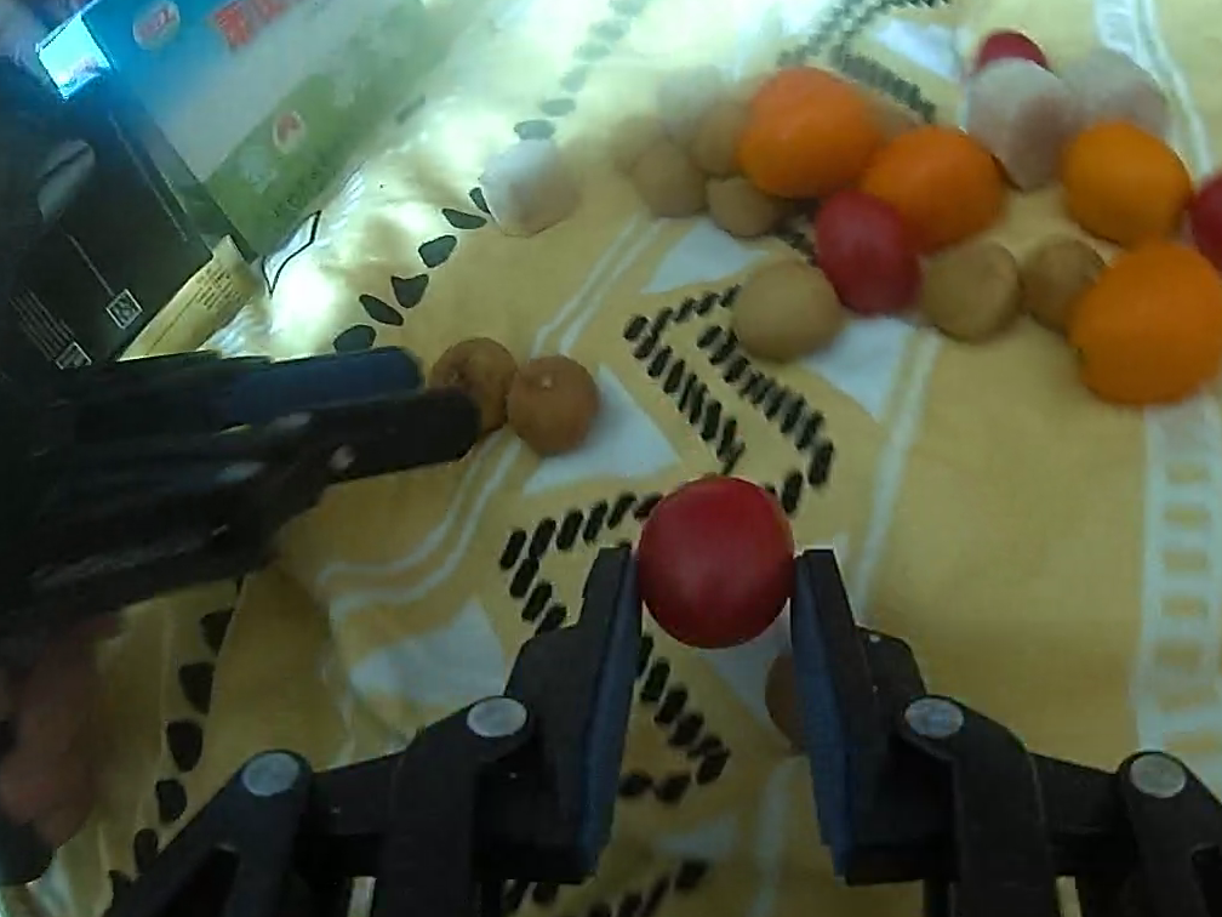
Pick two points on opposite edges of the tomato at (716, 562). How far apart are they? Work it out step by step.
Real span ≈ 2.8 cm
Edges: (708, 476), (724, 649)
Span in the image = √((724 - 708)² + (649 - 476)²) = 174 px
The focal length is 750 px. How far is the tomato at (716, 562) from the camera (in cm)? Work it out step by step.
Depth = focal length · real span / span in the image = 750 · 2.8 / 174 = 12.1 cm
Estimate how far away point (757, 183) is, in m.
0.21
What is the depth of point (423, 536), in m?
0.18
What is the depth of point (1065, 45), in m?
0.23
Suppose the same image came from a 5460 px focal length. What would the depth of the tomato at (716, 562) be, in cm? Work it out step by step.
Depth = focal length · real span / span in the image = 5460 · 2.8 / 174 = 87.9 cm
